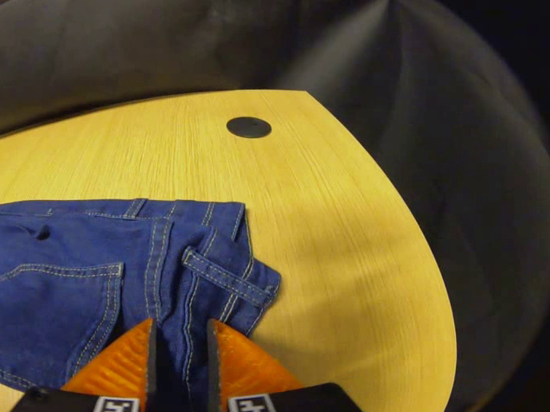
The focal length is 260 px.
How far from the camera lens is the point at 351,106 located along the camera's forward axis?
1.529ft

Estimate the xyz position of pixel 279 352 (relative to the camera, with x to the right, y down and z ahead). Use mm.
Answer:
(12, 105, 141)

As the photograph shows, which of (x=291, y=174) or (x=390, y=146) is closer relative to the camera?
(x=291, y=174)

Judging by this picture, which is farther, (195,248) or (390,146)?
(390,146)

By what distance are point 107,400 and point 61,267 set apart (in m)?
0.14

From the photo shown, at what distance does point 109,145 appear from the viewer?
0.26 meters

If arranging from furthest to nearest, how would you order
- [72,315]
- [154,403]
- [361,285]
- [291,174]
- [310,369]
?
[291,174]
[361,285]
[310,369]
[72,315]
[154,403]

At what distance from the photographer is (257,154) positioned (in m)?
0.28

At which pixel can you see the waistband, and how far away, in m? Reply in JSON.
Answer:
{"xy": [222, 268], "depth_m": 0.158}

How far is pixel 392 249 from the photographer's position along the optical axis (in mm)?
222

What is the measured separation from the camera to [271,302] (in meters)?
0.17

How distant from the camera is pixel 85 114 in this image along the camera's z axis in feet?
1.01

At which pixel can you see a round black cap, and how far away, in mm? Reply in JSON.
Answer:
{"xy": [247, 126], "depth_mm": 319}

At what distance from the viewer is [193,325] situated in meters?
0.12

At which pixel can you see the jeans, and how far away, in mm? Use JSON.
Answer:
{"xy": [30, 276], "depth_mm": 113}

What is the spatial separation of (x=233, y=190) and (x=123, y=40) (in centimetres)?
29.9

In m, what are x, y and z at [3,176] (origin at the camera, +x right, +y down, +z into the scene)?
(-0.344, -0.059, 0.189)

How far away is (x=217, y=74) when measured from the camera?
35.6 centimetres

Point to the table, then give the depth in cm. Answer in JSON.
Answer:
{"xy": [350, 237], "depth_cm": 22.2}

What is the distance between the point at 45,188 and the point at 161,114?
20.0 cm

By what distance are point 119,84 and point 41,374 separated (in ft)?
1.39
